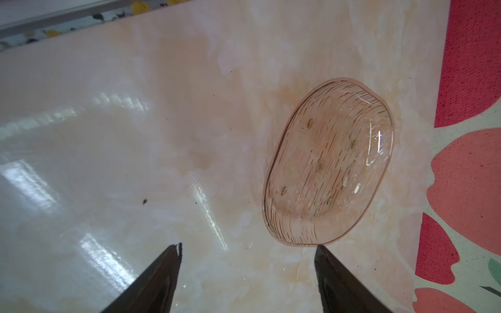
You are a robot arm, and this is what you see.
(1) Would you say the amber translucent plate at (333, 153) is less than 0.3 m from the gripper's fingertips? Return a boolean.
Solution: true
